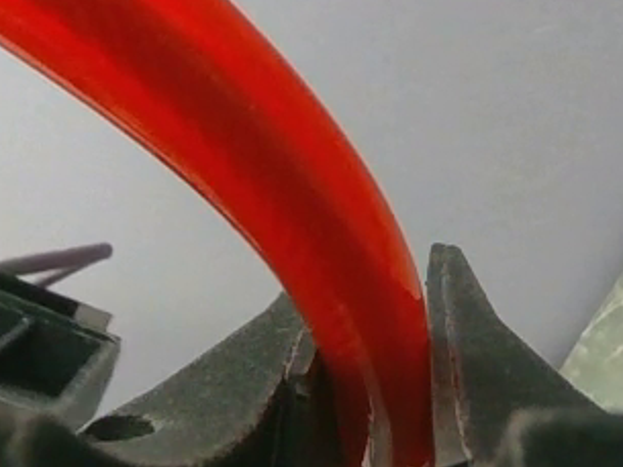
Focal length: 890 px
What's the camera's distance to the spot at (203, 235)?
around 80.0 cm
What's the camera's distance to the spot at (276, 211)?
around 8.3 cm
What's the camera's distance to the spot at (150, 282)?
around 82.1 cm
What's the camera's distance to the spot at (84, 156)?
around 77.2 cm
What's the camera's distance to the spot at (60, 223)?
around 80.0 cm
